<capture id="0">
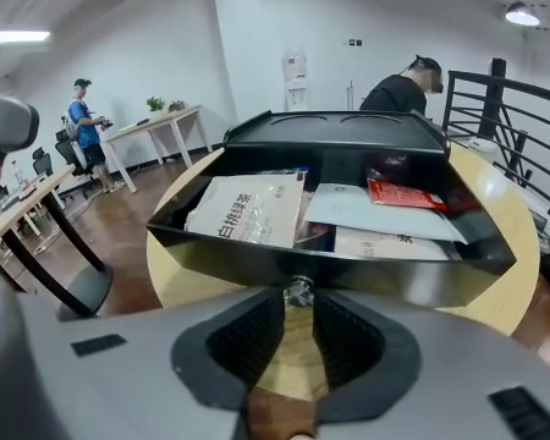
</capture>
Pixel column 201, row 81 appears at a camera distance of 2.09m.
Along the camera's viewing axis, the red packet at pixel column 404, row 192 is 0.15m out.
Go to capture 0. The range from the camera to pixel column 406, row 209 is 0.13m.
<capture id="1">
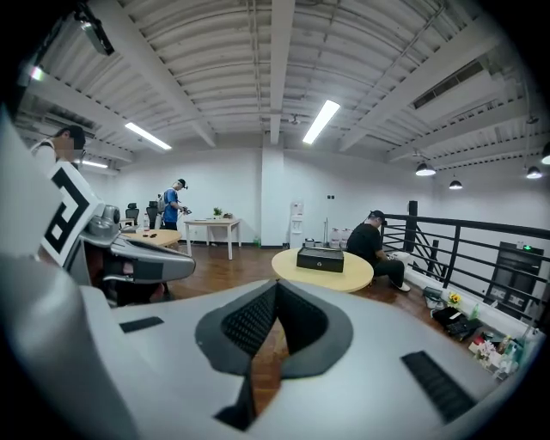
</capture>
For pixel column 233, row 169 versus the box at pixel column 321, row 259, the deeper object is pixel column 233, row 169.
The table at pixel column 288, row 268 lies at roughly 0.65m from the camera.
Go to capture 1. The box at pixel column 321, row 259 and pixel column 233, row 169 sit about 3.23m from each other.
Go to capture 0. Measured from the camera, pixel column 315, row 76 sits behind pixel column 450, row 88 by 0.97m.
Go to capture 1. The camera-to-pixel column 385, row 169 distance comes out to 3.18m.
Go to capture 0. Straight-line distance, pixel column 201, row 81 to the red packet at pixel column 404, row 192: 2.94m.
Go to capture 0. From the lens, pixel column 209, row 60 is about 1.91m away.
